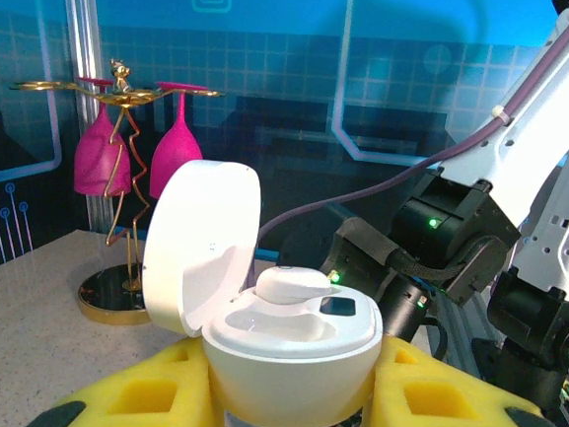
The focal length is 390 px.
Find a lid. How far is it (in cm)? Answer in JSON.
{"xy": [203, 243], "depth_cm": 7.9}
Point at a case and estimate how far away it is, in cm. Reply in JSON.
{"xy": [296, 392], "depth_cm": 6.8}
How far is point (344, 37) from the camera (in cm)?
64.6
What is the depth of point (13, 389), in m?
0.400
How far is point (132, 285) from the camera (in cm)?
57.6
